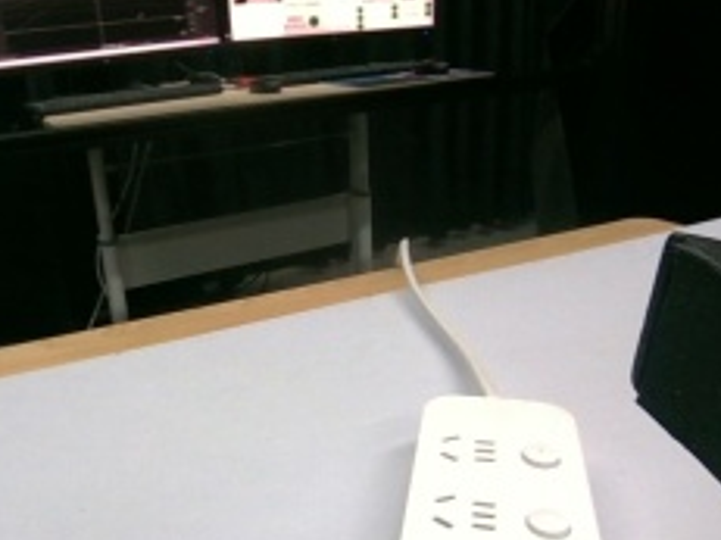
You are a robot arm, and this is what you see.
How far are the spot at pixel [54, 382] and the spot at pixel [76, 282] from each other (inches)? Best guess: 63.8 in.
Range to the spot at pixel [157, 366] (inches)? 17.6 in, roughly.
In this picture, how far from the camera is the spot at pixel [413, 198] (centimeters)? The camera is 277.9 cm from the spot at pixel [413, 198].
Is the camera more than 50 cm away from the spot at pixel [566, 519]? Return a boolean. False
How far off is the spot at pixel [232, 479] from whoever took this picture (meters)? The spot at pixel [232, 479] sits about 0.328 m away.
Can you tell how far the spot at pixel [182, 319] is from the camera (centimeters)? Estimated at 57.0 cm.
